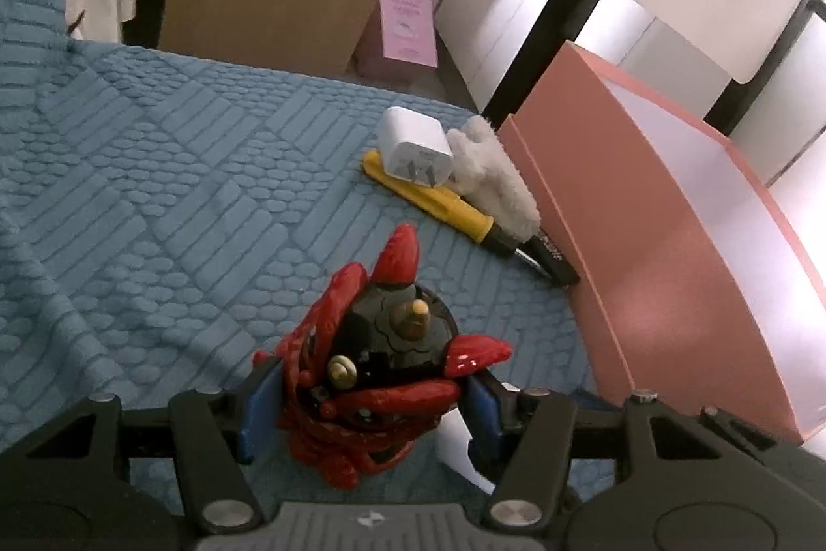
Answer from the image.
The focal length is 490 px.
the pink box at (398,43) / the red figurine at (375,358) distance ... 1111mm
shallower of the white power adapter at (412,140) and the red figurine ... The red figurine
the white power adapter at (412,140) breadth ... 49mm
